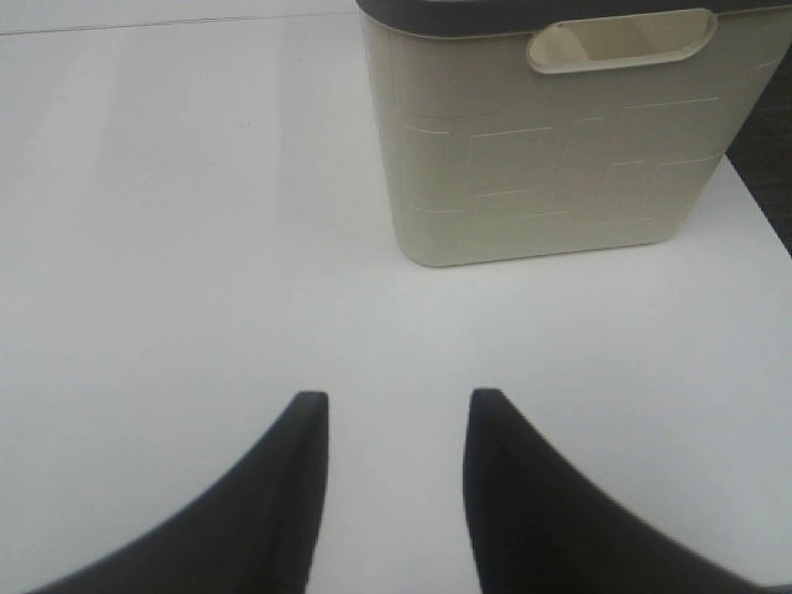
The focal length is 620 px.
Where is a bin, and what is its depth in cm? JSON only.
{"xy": [546, 161], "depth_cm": 36.0}
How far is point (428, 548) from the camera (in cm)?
32.9
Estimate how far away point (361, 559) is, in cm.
32.8
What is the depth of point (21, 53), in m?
0.624
